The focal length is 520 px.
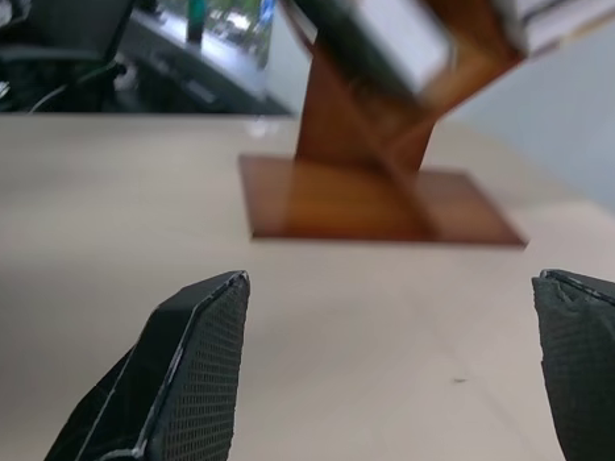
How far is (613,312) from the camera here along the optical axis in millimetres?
73

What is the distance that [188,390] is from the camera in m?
0.070

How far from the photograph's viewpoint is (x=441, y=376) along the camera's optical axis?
1.070ft

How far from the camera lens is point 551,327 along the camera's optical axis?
0.093m

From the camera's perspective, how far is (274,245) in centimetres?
42.5

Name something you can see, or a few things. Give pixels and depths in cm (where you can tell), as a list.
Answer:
- wooden bookshelf [362,161]
- book [349,0]: 32.9 cm

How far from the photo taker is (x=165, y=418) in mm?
63

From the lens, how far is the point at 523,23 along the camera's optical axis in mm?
324

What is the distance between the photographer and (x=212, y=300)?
85 millimetres

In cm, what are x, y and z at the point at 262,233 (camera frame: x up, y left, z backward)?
(-0.3, 3.6, -43.2)

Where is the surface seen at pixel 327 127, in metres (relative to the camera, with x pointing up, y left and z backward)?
(0.102, -0.020, -0.516)
